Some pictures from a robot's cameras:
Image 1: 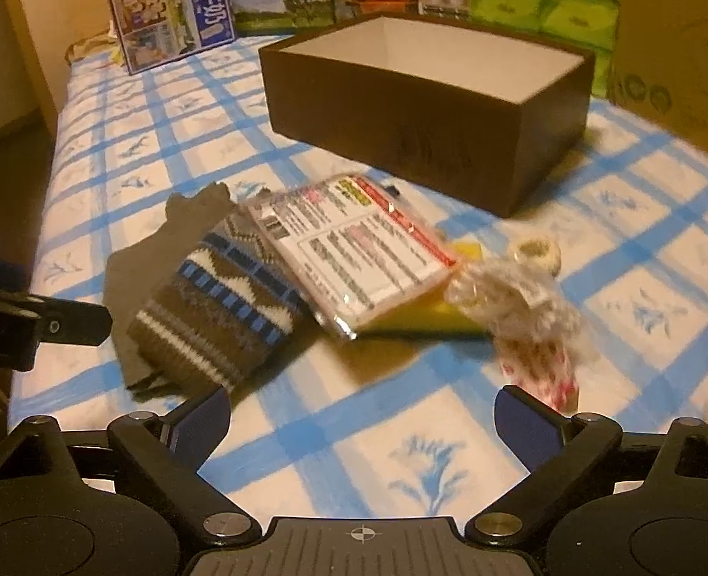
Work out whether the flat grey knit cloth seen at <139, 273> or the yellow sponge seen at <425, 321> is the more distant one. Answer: the flat grey knit cloth
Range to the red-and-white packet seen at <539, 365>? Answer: about 29.7 centimetres
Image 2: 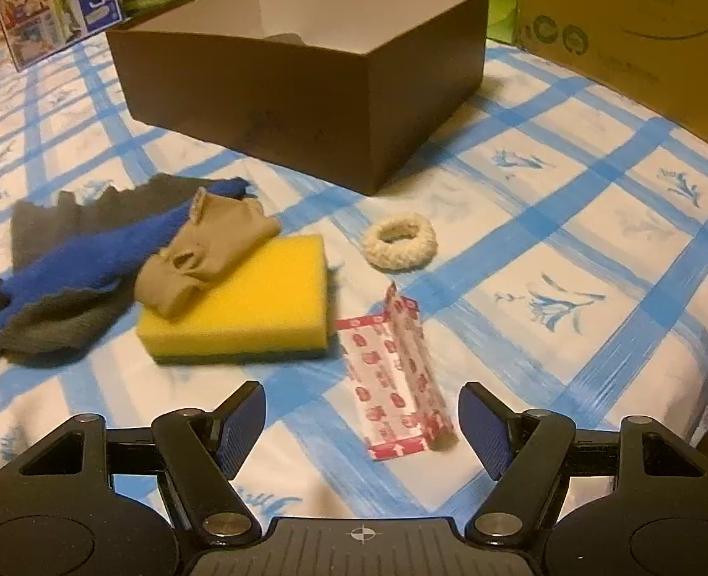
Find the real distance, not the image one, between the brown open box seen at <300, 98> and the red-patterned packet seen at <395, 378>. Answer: about 21.0 centimetres
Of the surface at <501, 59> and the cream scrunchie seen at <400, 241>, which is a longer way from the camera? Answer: the surface at <501, 59>
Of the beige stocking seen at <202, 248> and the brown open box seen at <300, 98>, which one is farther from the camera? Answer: the brown open box
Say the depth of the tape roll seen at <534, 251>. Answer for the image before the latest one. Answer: about 37.1 centimetres
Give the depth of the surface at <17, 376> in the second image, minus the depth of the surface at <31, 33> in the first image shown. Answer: -100.1 centimetres
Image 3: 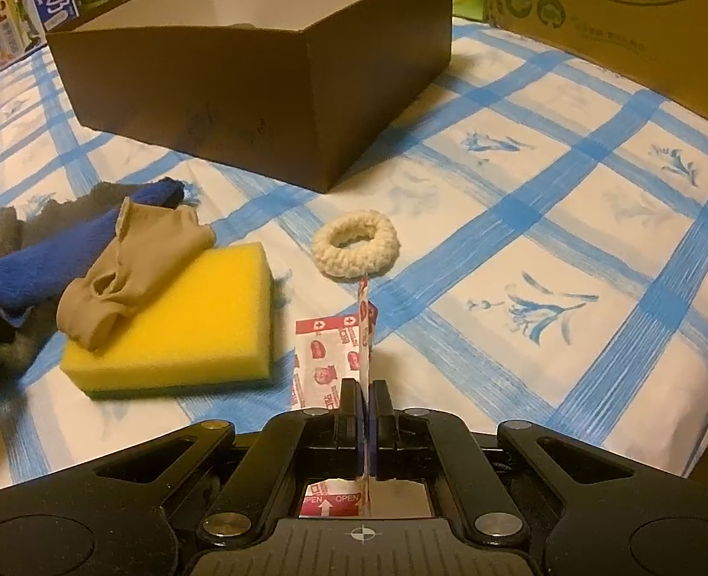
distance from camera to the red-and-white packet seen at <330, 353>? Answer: about 17.1 centimetres
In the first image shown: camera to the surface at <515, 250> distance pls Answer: about 36.1 centimetres
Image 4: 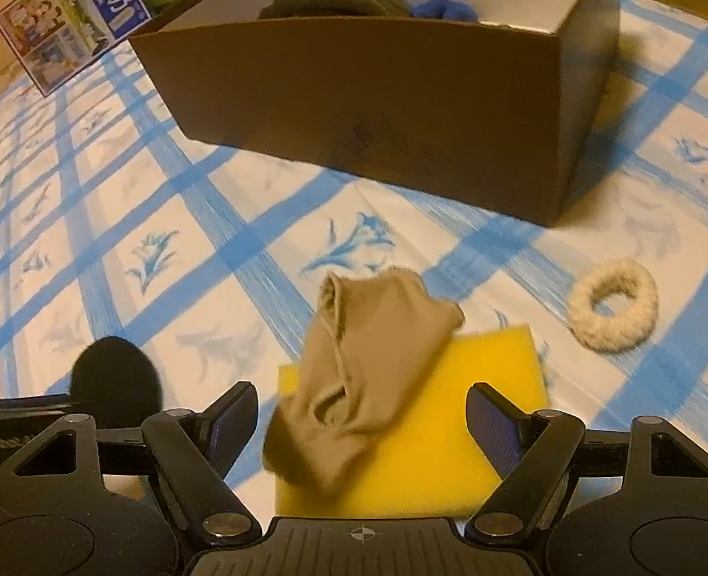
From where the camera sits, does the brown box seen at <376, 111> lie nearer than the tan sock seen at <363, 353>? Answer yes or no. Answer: no
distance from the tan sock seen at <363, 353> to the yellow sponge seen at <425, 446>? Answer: about 4.2 centimetres
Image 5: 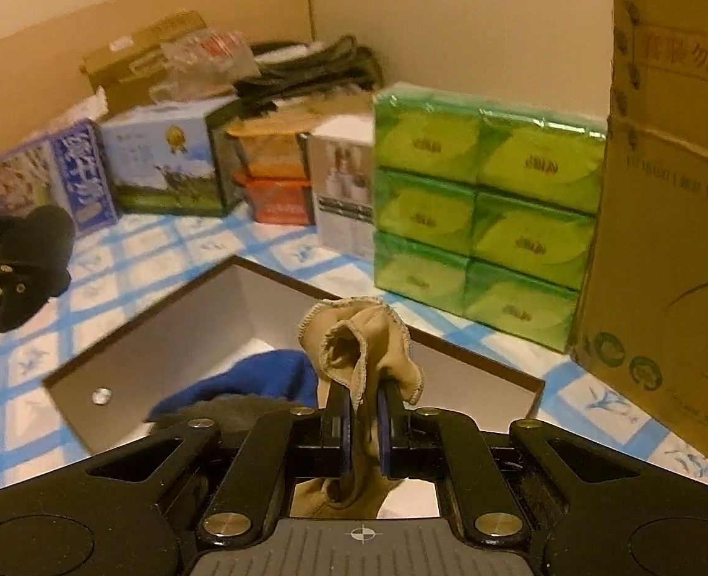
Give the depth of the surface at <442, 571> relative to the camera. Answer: about 4.9 centimetres
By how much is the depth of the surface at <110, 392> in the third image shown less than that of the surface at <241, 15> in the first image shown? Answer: 75.3 centimetres
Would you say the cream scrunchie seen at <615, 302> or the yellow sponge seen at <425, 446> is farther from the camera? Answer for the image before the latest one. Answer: the cream scrunchie
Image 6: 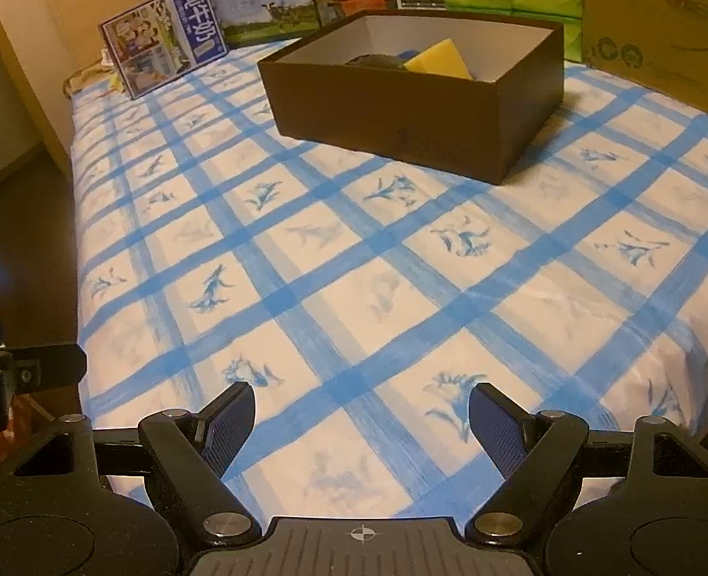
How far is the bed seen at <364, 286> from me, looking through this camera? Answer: about 40.4 centimetres
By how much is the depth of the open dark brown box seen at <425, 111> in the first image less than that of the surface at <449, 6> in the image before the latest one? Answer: 63.3 centimetres
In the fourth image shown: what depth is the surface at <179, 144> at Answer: about 40.2 centimetres
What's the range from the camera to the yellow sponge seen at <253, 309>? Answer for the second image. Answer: about 24.9 centimetres
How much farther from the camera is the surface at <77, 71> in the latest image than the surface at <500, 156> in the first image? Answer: 106.7 centimetres
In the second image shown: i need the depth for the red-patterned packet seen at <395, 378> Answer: about 25.1 centimetres
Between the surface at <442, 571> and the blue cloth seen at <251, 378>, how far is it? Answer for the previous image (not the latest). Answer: about 37.5 centimetres
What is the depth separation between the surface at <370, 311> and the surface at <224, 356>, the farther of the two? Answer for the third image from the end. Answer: about 6.8 centimetres
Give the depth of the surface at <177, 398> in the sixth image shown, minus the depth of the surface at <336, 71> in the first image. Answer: -8.2 centimetres
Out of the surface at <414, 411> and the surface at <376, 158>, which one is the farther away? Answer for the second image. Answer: the surface at <376, 158>
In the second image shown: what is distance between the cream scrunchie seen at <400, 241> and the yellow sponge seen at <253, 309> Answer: about 11.9 centimetres
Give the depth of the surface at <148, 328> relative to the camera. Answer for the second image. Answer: about 24.5 centimetres
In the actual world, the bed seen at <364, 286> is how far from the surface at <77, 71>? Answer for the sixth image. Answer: about 173.2 centimetres
